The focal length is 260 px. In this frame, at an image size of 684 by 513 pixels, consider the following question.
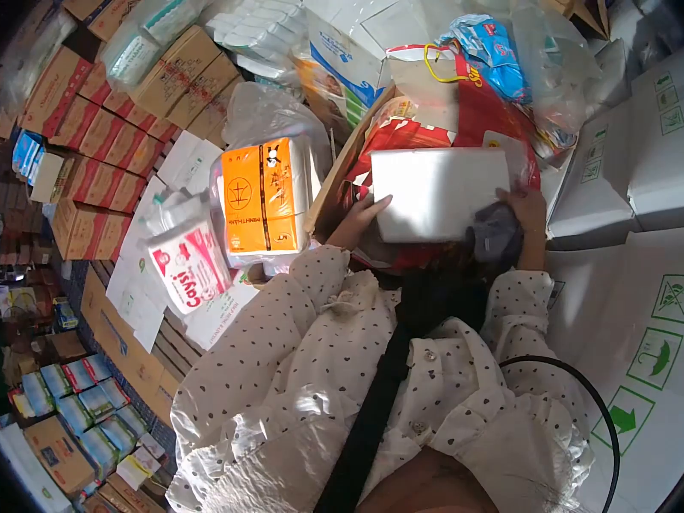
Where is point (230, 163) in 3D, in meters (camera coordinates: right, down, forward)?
(-0.308, -0.254, 0.642)

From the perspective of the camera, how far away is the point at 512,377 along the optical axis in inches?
9.82

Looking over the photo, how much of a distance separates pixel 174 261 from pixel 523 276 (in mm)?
863

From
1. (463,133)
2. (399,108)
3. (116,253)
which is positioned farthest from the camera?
(116,253)

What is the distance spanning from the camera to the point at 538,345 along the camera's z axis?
0.807 feet

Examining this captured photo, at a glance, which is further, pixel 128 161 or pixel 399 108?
pixel 128 161

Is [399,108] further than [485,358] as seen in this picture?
Yes

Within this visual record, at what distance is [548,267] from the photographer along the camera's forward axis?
0.367 meters

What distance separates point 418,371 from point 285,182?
535 millimetres

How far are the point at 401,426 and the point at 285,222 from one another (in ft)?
1.798

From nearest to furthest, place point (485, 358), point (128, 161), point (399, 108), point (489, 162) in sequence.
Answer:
point (485, 358) < point (489, 162) < point (399, 108) < point (128, 161)

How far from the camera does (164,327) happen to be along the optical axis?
1.516m

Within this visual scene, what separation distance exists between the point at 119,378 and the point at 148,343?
2.882 ft

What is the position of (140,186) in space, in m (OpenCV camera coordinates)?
(-1.558, -0.529, 1.529)

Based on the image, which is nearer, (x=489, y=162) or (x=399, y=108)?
(x=489, y=162)

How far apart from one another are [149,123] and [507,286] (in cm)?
216.1

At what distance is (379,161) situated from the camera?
51.5cm

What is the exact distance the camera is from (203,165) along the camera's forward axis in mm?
1481

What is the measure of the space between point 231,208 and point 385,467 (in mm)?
674

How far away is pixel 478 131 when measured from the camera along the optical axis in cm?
48.7

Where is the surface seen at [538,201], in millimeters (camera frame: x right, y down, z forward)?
(364, -103, 380)

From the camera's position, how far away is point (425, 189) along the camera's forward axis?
0.488 m

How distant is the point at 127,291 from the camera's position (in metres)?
1.556
